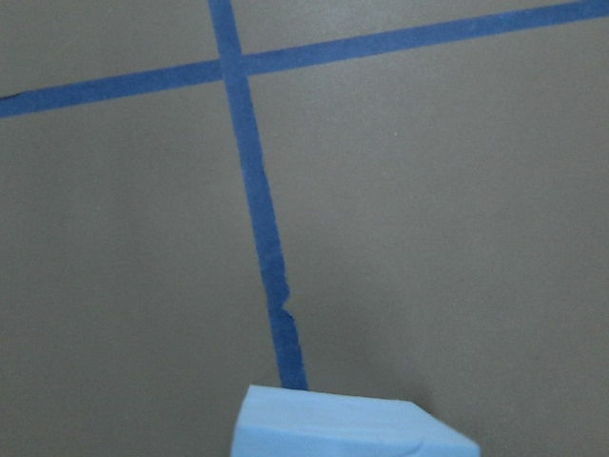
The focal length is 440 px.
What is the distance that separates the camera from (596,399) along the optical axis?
17.0cm

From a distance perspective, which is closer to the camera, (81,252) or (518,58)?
(81,252)

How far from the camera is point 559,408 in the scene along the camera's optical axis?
16.9cm

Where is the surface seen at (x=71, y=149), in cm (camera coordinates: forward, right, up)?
(17.9, -9.5, 3.1)

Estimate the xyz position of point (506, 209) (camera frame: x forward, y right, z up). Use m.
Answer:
(0.183, 0.084, 0.007)

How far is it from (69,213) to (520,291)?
0.183 m

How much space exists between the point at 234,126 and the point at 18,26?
4.08 inches

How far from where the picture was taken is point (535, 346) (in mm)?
173

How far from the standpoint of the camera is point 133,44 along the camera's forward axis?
189 millimetres

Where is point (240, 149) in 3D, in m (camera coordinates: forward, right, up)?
(0.182, -0.027, 0.032)

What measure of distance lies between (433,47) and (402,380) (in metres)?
0.143

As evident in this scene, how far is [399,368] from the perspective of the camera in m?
0.169

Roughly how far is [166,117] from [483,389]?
0.549ft

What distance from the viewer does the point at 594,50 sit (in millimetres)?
199

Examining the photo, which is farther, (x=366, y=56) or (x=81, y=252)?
(x=366, y=56)

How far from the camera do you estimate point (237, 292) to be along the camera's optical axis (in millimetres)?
172

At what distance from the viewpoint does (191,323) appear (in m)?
0.169

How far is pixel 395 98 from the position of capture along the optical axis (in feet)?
0.623

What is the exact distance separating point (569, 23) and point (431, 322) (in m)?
0.152
